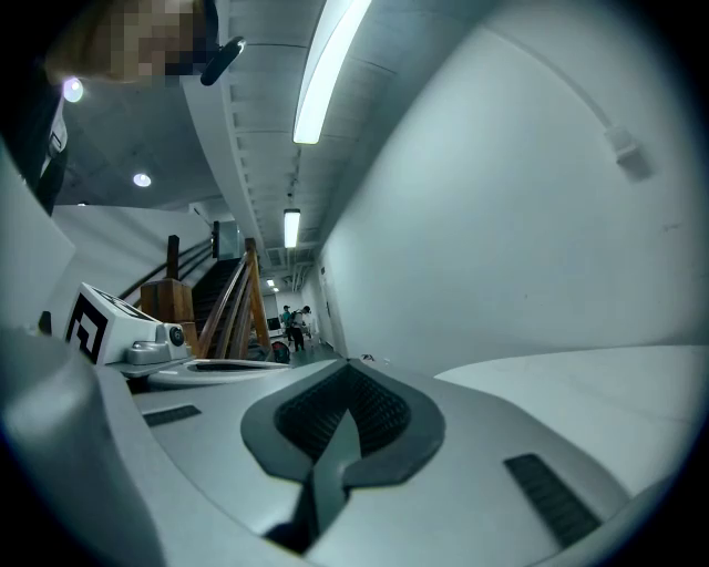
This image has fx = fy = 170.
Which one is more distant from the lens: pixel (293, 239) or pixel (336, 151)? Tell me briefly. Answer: Pixel (293, 239) is the farther one.
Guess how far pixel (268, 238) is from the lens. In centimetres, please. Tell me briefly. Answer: It's about 302cm away.
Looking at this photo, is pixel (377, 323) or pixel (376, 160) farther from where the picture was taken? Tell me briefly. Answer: Pixel (377, 323) is farther.
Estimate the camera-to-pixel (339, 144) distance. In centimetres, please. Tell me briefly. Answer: 136cm or so.
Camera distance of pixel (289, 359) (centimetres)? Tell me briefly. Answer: 350cm or so.
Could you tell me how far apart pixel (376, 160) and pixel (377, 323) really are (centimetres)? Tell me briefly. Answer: 146cm
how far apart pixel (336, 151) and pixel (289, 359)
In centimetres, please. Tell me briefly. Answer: Close to 396cm.
